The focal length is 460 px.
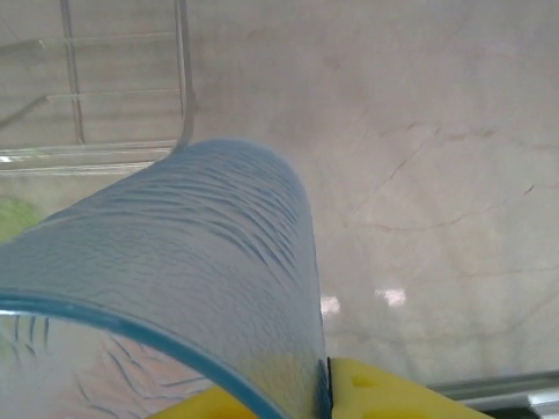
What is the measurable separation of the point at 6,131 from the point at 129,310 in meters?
0.28

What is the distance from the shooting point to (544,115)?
282 millimetres

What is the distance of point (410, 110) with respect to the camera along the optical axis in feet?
0.93

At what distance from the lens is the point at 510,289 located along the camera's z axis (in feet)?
0.99

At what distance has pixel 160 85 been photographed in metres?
0.28

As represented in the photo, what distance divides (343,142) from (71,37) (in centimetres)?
17.7

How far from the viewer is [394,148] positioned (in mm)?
288

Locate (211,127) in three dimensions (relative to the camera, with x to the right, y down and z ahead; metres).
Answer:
(-0.042, -0.051, 0.289)

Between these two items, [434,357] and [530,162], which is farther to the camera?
[434,357]

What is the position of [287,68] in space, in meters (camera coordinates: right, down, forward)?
(0.005, -0.087, 0.281)

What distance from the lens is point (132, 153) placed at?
292mm

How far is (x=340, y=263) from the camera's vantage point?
0.990ft

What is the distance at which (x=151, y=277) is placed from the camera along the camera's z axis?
0.07m

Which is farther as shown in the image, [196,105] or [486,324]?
[486,324]

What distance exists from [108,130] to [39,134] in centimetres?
4.3

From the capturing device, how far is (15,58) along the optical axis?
28.4cm

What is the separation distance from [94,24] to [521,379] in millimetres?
369

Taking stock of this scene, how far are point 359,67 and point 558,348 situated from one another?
0.791 ft

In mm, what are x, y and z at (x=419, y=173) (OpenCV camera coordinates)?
(91, -24, 290)

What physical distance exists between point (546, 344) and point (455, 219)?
4.56 inches

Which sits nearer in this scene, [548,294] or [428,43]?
[428,43]
